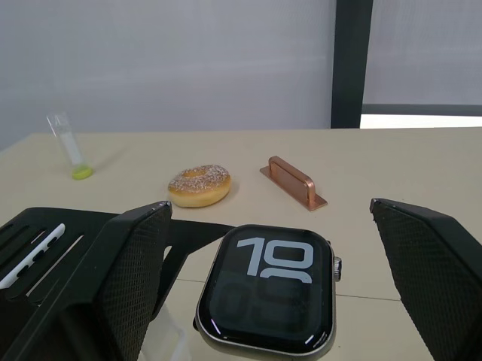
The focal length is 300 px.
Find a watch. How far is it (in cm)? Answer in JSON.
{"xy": [266, 304], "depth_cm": 8.1}
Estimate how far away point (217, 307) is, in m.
0.079
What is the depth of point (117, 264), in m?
0.063
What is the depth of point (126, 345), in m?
0.067
